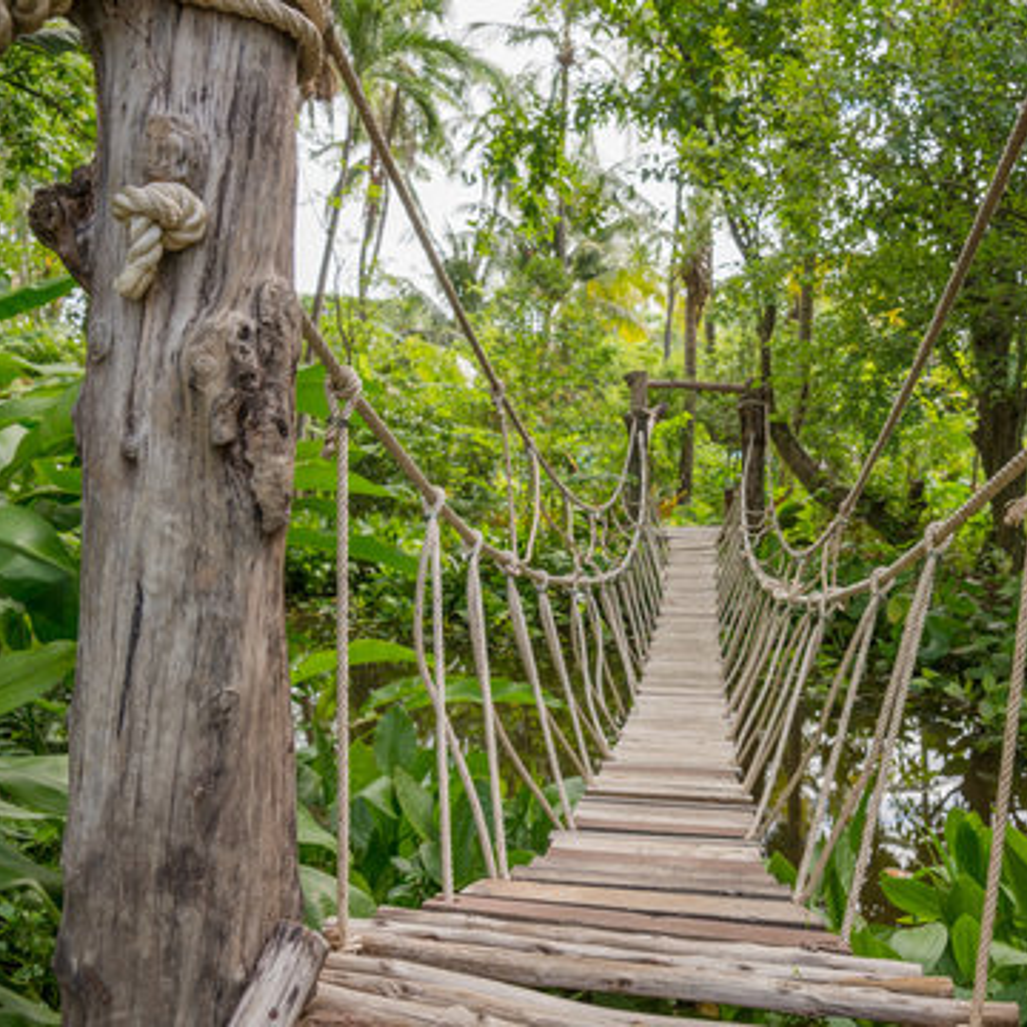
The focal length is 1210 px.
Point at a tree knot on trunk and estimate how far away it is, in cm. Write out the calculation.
Pixel: (249, 392)
Edges: (241, 298), (263, 532)
Apparent size = sqrt((263 - 241)**2 + (532 - 298)**2) = 235 px
True size ~ 32.1 cm
Distance from the camera = focal length * true size / apparent size = 1210 * 32.1 / 235 = 165.3 cm
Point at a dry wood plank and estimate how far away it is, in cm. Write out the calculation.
Pixel: (634, 942)
Edges: (366, 920), (920, 971)
Apparent size = sqrt((920 - 366)**2 + (971 - 920)**2) = 556 px
True size ~ 102.4 cm
Distance from the camera = focal length * true size / apparent size = 1210 * 102.4 / 556 = 222.8 cm
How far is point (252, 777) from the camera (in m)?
1.639
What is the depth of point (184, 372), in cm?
161.9
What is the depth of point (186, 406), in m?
1.621
